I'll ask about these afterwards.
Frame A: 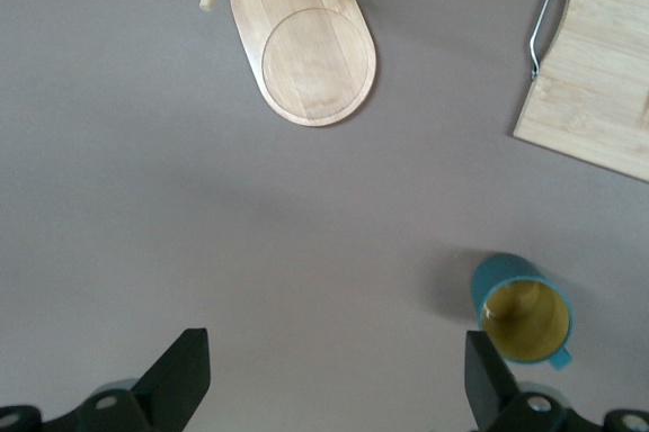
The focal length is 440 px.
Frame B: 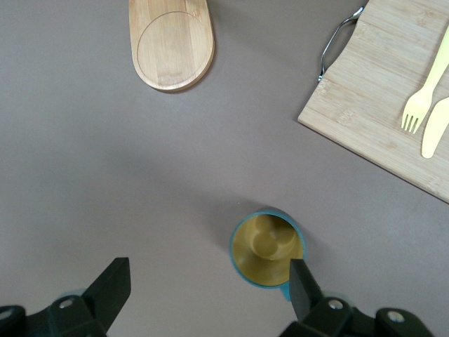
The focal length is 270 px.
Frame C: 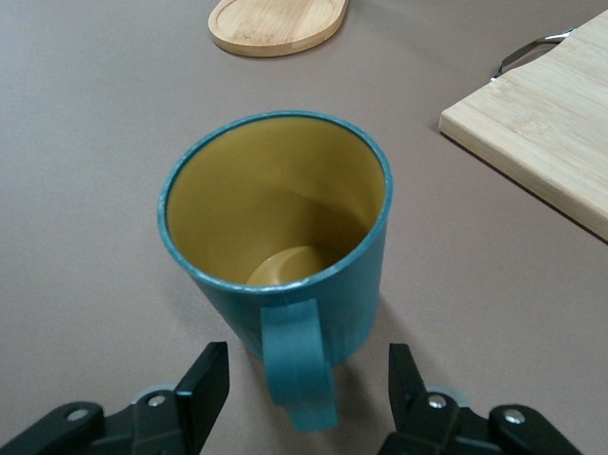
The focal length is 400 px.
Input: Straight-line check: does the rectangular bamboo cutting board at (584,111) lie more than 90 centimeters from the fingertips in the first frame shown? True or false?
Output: false
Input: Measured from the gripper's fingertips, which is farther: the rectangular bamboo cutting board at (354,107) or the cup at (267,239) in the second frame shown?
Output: the rectangular bamboo cutting board
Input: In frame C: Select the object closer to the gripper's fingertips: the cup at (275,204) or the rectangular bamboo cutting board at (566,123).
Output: the cup
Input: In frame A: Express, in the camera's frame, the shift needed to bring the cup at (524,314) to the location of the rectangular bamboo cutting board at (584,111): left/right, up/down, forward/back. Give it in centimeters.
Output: 5.0 centimeters right, then 21.3 centimeters up, then 2.8 centimeters back
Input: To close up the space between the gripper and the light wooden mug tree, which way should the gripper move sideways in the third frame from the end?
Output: left
